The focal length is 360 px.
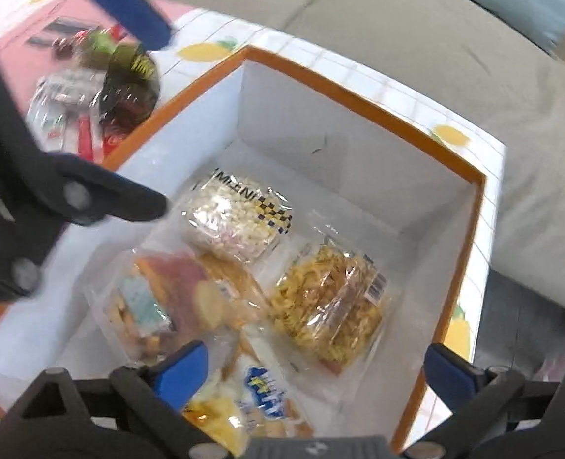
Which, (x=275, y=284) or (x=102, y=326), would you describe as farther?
(x=275, y=284)

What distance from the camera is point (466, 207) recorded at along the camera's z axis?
9.68 inches

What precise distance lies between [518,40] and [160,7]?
0.756m

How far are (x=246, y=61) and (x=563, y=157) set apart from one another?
547 millimetres

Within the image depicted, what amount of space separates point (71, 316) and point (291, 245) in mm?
188

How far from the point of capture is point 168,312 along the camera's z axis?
21.5 centimetres

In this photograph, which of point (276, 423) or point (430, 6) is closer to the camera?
point (276, 423)

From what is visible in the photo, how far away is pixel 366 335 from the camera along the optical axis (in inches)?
10.34

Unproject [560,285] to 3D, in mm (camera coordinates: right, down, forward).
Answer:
(558, 102, 586)

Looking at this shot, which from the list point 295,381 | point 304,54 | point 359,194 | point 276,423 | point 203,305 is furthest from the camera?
point 304,54

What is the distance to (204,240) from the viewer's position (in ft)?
0.928

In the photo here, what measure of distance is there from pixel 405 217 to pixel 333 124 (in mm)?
106

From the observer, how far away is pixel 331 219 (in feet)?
1.091

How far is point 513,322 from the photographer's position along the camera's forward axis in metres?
0.750

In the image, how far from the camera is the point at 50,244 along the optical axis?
0.087 metres

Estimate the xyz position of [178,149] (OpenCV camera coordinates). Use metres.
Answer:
(-0.078, -0.060, 0.268)

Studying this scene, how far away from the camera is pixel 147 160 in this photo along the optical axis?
23.3cm
